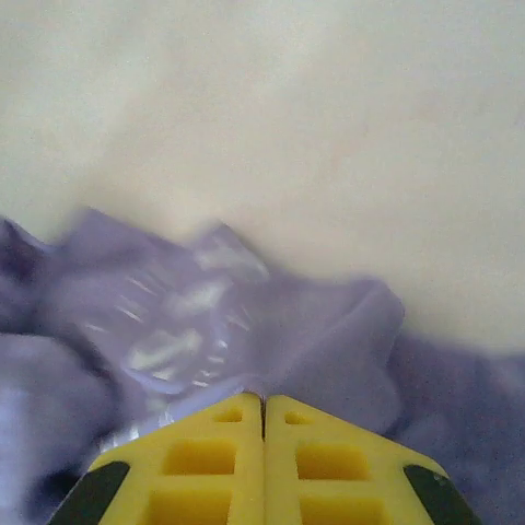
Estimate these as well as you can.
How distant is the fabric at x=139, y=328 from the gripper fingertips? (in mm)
123 millimeters away.
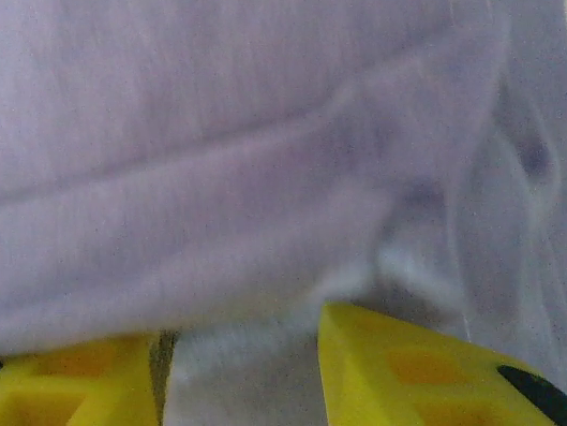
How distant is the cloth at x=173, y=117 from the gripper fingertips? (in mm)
48 millimeters away.
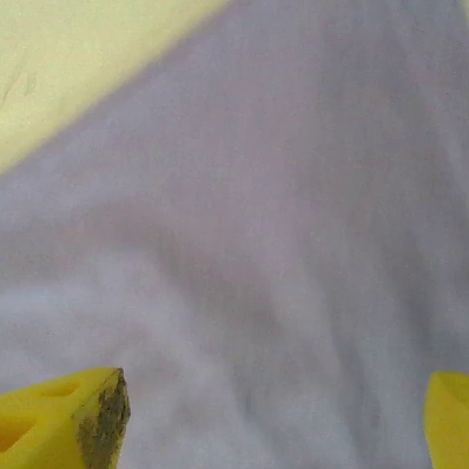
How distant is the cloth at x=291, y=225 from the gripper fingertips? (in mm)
96 millimeters away.
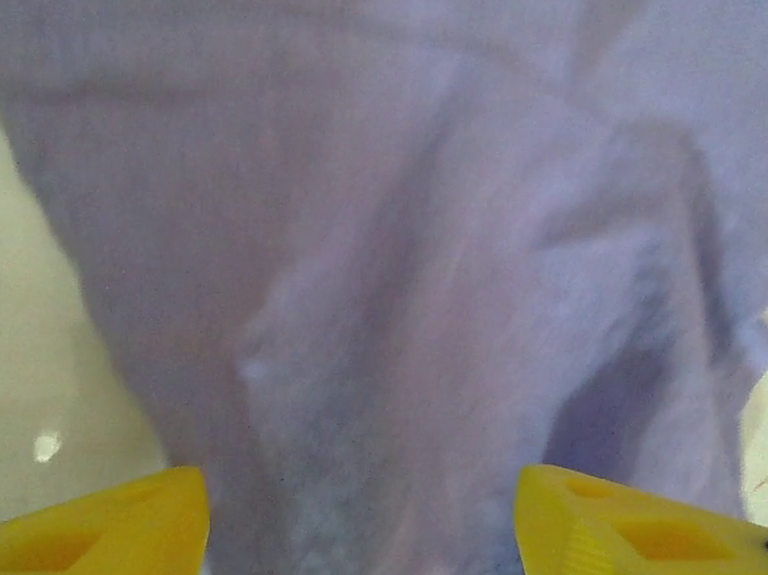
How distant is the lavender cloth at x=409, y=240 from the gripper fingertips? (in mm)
58 millimeters away.
